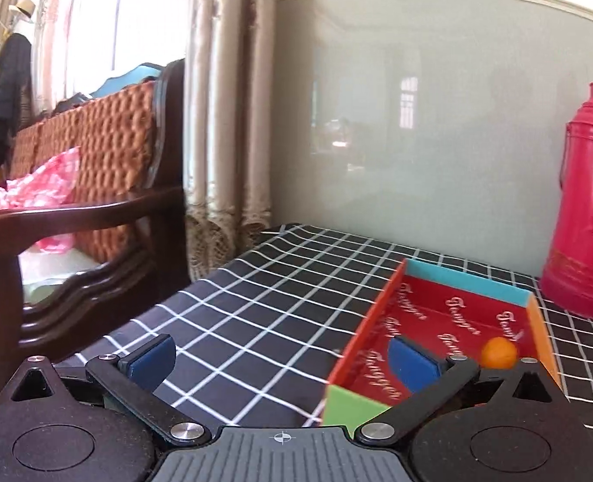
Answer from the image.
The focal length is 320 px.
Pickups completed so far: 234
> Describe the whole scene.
A two-fingered gripper is held in front of a table covered with a black and white grid cloth. On the table are a shallow open box with a red inside, holding a small round orange object, and a tall red container at the right edge. A dark wooden sofa with a brown tufted back stands on the left, next to a light curtain and a pale shiny wall.
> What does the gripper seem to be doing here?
It seems to be reaching toward a small orange object in a shallow box, either to pick it up or having just put it down.
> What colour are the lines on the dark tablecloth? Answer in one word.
White
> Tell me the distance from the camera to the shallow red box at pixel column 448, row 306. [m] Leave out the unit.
0.345
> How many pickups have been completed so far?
So far, 234 pickups have been completed.
